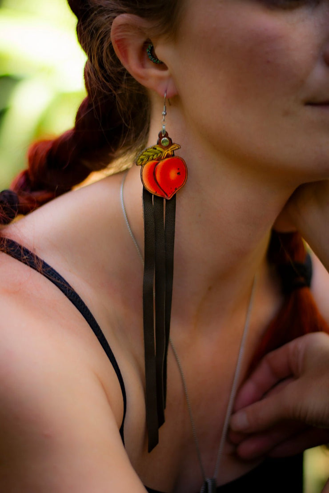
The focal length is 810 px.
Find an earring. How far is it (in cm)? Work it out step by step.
Position in the image: (158, 266)
Edge pixels: (148, 451), (166, 93)
Size in the image = sqrt((166 - 148)^2 + (451 - 93)^2) = 358 px
True size ≈ 22.1 cm
Depth = focal length * true size / size in the image = 810 * 22.1 / 358 = 50.0 cm
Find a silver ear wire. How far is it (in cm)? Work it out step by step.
Position in the image: (164, 115)
Edge pixels: (163, 136), (166, 90)
Size in the image = sqrt((166 - 163)^2 + (136 - 90)^2) = 46 px
True size ≈ 2.8 cm
Depth = focal length * true size / size in the image = 810 * 2.8 / 46 = 49.3 cm
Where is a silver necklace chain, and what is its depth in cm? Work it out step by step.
Position in the image: (181, 372)
Edge pixels: (125, 175), (213, 491)
Size in the image = sqrt((213 - 125)^2 + (491 - 175)^2) = 328 px
True size ≈ 23.4 cm
Depth = focal length * true size / size in the image = 810 * 23.4 / 328 = 57.8 cm
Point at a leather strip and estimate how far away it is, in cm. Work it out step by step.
Position in the image: (150, 321)
Edge pixels: (144, 189), (150, 449)
Size in the image = sqrt((150 - 144)^2 + (449 - 189)^2) = 260 px
True size ≈ 16.3 cm
Depth = focal length * true size / size in the image = 810 * 16.3 / 260 = 50.8 cm
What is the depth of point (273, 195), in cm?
50.5
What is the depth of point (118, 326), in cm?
50.9
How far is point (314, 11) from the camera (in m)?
0.436
